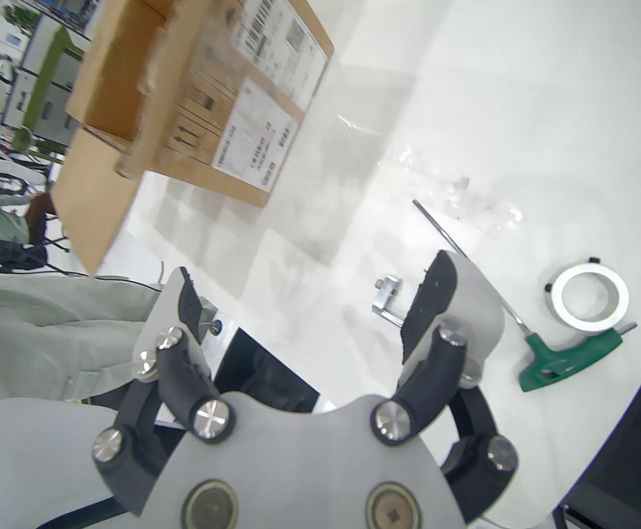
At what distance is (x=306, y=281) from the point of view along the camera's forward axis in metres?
0.306

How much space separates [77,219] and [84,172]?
0.238ft

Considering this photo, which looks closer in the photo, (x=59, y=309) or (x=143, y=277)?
(x=59, y=309)

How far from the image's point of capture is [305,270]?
308 mm

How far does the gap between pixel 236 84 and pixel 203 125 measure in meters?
0.055

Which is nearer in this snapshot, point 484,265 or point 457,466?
point 457,466

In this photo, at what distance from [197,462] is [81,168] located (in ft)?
1.385

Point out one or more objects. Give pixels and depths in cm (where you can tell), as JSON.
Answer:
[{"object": "metal ring", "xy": [586, 299]}, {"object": "small metal bracket", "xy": [388, 295], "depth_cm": 24.8}, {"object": "clear plastic bag", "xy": [450, 184]}, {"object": "green-handled hex key", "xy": [550, 350], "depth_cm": 17.0}]

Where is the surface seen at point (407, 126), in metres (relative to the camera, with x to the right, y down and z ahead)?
(0.103, -0.137, 0.249)

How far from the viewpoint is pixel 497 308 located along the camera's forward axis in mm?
77

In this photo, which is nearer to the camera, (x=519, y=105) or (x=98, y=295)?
(x=519, y=105)

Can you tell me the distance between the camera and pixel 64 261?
245.5cm

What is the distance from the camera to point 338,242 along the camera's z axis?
0.286 meters

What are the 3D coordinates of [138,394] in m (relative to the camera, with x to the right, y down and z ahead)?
(-0.055, 0.045, 0.072)

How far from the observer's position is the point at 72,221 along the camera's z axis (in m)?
0.278

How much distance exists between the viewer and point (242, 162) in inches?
11.42

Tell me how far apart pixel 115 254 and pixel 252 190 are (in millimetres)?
2205

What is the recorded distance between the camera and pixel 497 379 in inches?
7.65
